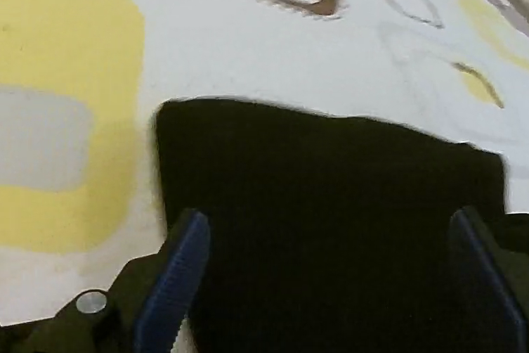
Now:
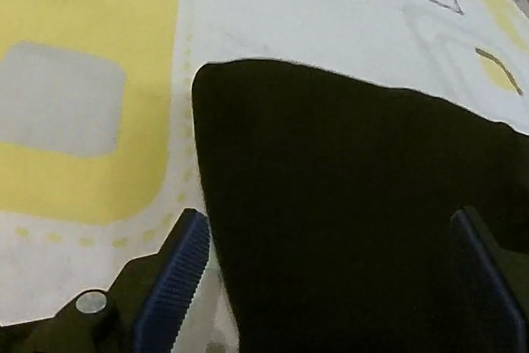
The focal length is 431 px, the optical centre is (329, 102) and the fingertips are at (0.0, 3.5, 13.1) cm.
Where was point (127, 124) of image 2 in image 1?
[93, 159]
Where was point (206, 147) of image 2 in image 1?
[168, 180]
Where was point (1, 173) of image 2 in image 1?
out of view
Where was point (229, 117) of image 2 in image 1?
[191, 151]
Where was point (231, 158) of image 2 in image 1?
[194, 188]
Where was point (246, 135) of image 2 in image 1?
[204, 168]
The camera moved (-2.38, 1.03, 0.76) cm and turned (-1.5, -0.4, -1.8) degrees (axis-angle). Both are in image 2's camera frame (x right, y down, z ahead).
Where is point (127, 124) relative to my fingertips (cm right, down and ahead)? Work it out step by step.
In image 1: (93, 159)
Lens distortion: too large to triangulate
Estimated depth ≈ 19.1 cm
Right of the camera ≈ -9.7 cm
Down from the camera ≈ 1.1 cm
Offset = (right, down, depth) - fingertips = (-9.7, 1.1, 19.1) - (0.0, 3.5, 13.1) = (-9.7, -2.4, 6.0) cm
Between the fingers? no
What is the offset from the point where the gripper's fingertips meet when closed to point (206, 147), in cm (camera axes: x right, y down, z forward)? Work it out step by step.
In image 1: (168, 180)
Lens distortion: too large to triangulate
Estimated depth ≈ 20.0 cm
Right of the camera ≈ -5.9 cm
Down from the camera ≈ 2.2 cm
Offset = (right, down, depth) - fingertips = (-5.9, 2.2, 20.0) - (0.0, 3.5, 13.1) = (-5.9, -1.3, 6.9) cm
Between the fingers? no
